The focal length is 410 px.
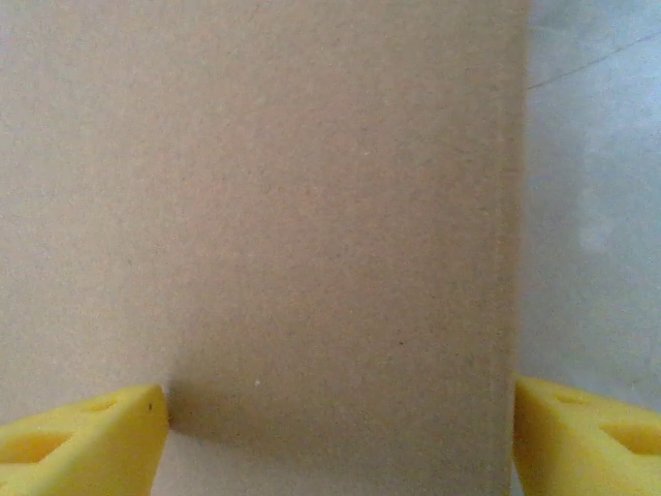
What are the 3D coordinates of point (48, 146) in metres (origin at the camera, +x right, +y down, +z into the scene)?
(-0.076, -0.028, 0.111)

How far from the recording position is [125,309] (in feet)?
0.345

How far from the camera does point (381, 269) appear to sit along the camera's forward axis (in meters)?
0.086

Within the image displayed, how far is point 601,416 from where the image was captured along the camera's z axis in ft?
0.233

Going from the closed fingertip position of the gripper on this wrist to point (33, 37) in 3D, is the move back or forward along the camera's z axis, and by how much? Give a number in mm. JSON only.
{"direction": "forward", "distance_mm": 18}

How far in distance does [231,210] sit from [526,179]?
7.5 centimetres

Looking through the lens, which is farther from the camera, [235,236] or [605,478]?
[235,236]

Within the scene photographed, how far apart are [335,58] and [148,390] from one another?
8.2 centimetres

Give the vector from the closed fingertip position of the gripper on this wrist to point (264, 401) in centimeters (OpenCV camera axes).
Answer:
(-1.6, 0.1, 0.2)

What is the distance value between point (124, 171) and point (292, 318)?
0.058 metres

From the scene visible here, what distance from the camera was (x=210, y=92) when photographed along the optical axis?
0.095 metres

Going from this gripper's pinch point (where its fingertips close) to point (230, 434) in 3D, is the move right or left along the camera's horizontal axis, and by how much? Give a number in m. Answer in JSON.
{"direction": "left", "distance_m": 0.024}

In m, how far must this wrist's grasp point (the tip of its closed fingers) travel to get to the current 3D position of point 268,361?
0.018

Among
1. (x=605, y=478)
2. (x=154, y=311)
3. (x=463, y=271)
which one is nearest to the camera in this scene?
(x=605, y=478)

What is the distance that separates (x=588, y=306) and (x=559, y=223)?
0.071 feet

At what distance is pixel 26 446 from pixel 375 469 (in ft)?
0.223

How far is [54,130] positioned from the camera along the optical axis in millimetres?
110

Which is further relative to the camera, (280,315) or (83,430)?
(280,315)

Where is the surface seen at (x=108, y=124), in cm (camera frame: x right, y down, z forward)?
(-5.6, -3.2, 10.4)

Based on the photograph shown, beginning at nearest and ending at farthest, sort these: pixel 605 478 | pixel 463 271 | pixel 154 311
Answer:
pixel 605 478
pixel 463 271
pixel 154 311

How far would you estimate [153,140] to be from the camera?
10.0cm

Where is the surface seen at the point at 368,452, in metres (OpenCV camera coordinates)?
(0.009, 0.045, 0.089)

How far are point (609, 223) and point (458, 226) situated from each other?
1.69 inches

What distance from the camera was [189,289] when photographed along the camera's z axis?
0.099 metres

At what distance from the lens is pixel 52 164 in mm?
110

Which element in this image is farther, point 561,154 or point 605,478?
point 561,154

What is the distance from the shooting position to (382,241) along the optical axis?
86 millimetres
